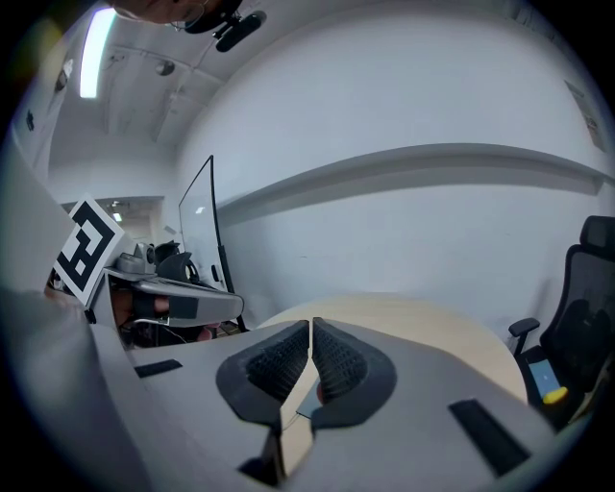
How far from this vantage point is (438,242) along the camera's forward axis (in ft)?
2.038

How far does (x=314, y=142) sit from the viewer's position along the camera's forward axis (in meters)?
0.699

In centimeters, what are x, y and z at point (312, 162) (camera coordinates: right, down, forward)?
(1.5, -45.2, 72.5)

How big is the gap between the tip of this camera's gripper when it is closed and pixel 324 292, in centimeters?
94.1

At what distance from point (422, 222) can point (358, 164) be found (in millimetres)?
457

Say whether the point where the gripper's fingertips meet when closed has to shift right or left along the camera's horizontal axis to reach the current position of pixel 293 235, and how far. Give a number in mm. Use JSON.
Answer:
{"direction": "left", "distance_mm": 111}

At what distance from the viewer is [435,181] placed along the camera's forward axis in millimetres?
576

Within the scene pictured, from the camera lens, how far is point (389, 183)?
69.4 cm

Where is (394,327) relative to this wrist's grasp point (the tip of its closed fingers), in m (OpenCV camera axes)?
(0.354, 0.280, 0.397)

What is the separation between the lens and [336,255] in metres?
0.911

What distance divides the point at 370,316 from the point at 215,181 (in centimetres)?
164.5

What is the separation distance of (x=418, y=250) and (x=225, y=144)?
171.3 centimetres

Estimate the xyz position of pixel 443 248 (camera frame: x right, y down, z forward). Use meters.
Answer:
(0.707, 0.011, 0.612)

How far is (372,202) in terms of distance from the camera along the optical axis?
29.82 inches

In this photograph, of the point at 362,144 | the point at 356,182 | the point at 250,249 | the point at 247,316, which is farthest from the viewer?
the point at 247,316

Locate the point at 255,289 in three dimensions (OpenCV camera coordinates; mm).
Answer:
(-547, 434, 1369)

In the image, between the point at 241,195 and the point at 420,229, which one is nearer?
the point at 420,229

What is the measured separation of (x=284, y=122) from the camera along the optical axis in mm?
758

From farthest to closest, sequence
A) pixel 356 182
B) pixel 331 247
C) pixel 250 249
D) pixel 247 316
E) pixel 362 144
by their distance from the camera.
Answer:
pixel 247 316 → pixel 250 249 → pixel 331 247 → pixel 356 182 → pixel 362 144

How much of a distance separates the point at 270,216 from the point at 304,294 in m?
0.661

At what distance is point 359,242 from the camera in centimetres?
82.9

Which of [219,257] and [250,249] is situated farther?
[250,249]

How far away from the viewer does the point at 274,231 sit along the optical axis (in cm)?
111.9

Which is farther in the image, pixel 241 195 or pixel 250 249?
pixel 250 249

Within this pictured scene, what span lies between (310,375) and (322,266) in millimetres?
668

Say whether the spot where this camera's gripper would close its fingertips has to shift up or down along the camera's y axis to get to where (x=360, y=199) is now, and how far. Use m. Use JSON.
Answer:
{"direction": "up", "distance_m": 0.321}

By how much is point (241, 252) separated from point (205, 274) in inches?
16.54
